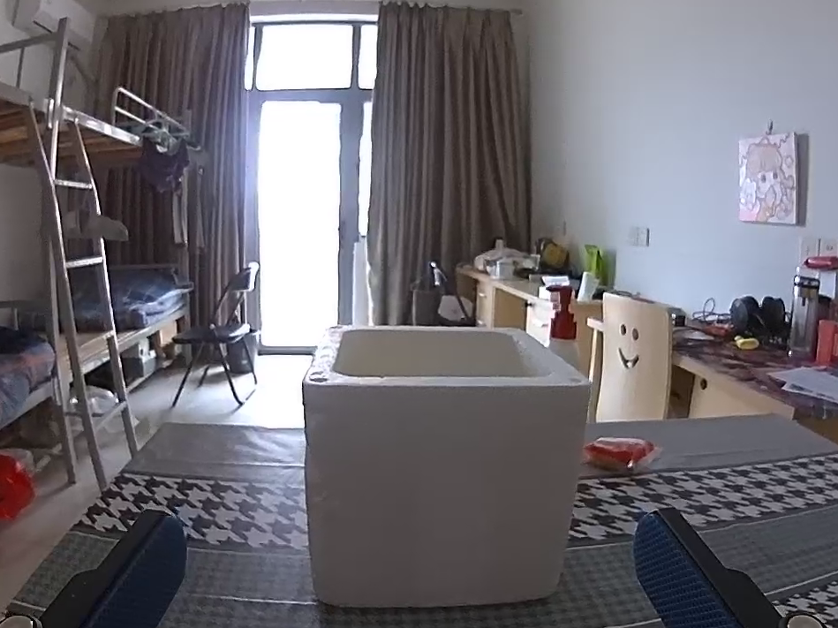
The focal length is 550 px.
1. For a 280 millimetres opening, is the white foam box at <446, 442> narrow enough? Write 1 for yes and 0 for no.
1
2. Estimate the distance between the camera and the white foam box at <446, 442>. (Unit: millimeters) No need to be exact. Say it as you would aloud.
Three hundred nine millimetres
